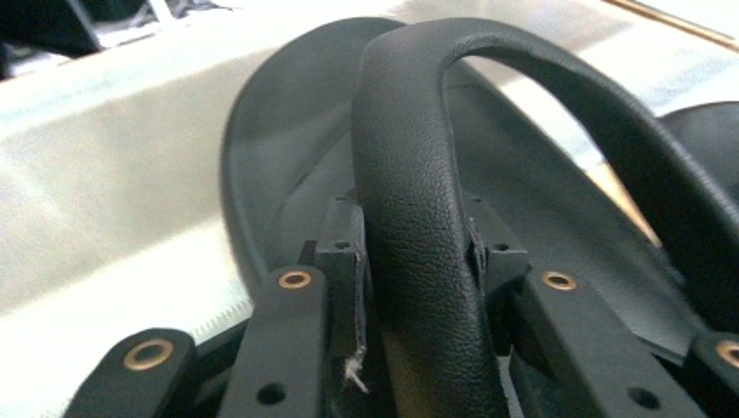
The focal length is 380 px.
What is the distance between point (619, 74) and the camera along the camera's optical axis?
0.787 ft

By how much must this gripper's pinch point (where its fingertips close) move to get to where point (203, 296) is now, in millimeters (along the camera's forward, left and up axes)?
(48, 81, -31)

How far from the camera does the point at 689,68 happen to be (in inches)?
9.31

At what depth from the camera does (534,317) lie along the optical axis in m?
0.066

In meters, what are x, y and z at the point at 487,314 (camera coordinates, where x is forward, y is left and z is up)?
(0.079, -0.025, -0.022)

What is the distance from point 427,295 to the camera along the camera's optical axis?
78 mm

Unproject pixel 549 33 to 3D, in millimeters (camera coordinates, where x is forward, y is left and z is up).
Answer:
(278, -135, 130)

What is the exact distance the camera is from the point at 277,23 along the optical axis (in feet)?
1.013

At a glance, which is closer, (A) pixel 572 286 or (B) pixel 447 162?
(A) pixel 572 286

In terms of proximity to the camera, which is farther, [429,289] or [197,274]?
[197,274]

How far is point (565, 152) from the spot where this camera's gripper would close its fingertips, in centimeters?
13.0

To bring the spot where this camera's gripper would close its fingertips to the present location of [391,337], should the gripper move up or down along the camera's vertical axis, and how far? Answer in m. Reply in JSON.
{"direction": "down", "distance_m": 0.021}

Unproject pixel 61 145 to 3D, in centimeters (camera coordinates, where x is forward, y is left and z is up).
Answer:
(22.7, 18.5, 3.8)

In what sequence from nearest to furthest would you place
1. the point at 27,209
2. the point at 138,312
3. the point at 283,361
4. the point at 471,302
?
the point at 283,361
the point at 471,302
the point at 138,312
the point at 27,209

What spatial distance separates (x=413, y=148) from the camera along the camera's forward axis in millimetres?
92

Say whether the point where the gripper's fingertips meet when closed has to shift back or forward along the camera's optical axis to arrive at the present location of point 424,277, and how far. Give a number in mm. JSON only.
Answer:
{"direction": "back", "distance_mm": 33}

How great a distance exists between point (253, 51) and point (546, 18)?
229 millimetres

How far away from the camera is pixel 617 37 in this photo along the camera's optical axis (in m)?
0.269

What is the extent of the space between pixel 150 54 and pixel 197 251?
19.9 cm

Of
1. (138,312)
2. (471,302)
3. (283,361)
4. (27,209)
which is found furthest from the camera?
(27,209)

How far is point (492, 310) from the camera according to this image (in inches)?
3.11

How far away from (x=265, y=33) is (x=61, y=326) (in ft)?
0.791

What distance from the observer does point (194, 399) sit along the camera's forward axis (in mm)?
60

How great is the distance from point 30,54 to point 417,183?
1778 millimetres

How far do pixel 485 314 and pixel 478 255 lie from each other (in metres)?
0.012

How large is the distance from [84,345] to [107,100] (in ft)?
0.583

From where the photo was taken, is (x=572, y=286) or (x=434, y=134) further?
(x=434, y=134)
